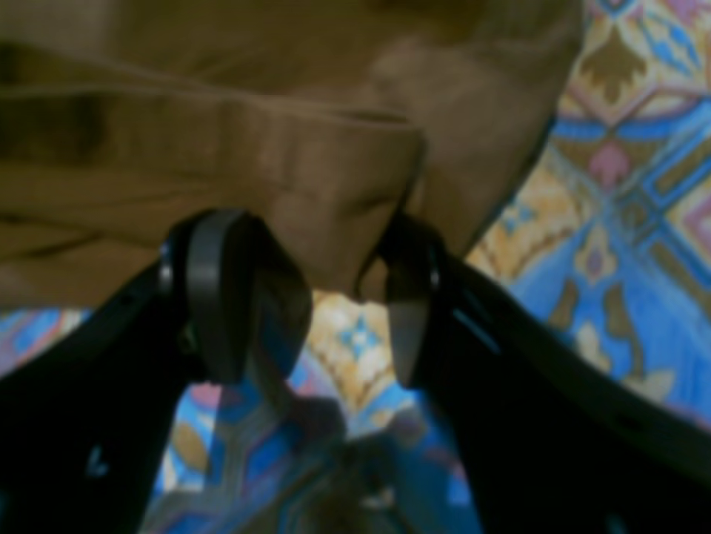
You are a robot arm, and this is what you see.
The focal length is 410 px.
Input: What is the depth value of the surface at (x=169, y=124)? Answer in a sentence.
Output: Relative to the camera, the surface at (x=169, y=124) sits at a depth of 103mm.
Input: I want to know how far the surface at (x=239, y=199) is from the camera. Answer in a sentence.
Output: From the lens, the surface at (x=239, y=199) is about 108mm away.
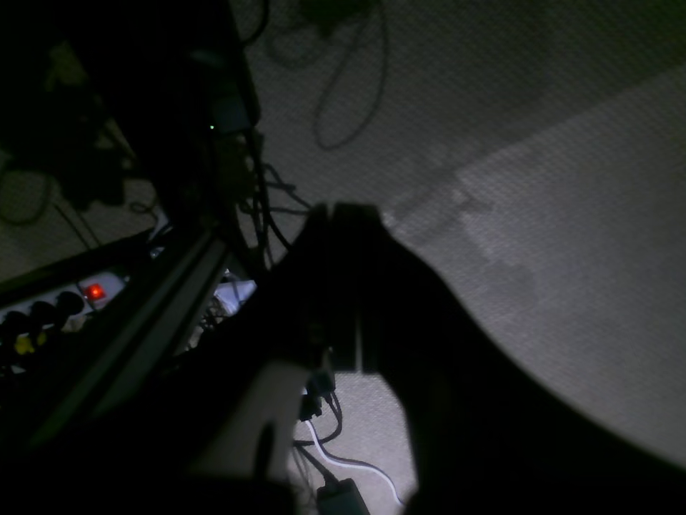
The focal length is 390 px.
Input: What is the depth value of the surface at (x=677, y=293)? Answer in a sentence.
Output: Relative to the camera, the surface at (x=677, y=293) sits at a depth of 605mm.
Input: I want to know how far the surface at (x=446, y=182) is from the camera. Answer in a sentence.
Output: From the lens, the surface at (x=446, y=182) is about 517mm away.
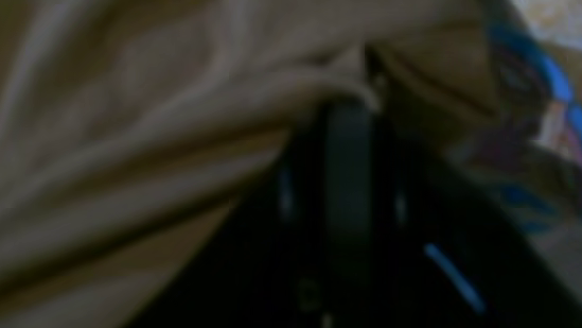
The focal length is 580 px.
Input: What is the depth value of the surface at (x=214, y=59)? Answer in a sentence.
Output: Relative to the camera, the surface at (x=214, y=59) sits at a depth of 152mm.
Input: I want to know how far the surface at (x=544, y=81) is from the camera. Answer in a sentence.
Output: From the lens, the surface at (x=544, y=81) is about 136mm away.
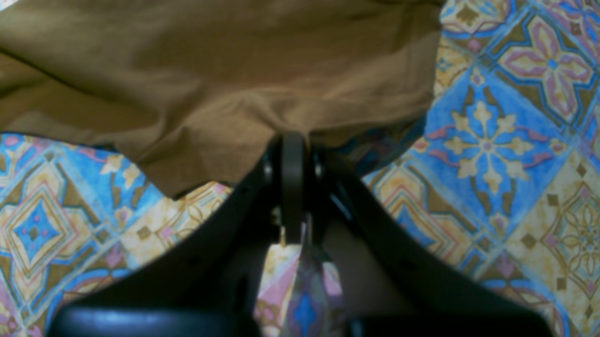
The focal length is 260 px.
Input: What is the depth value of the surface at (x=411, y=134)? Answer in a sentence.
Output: Relative to the camera, the surface at (x=411, y=134) sits at a depth of 177mm.
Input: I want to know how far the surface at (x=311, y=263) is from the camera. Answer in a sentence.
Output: From the lens, the surface at (x=311, y=263) is about 161mm away.
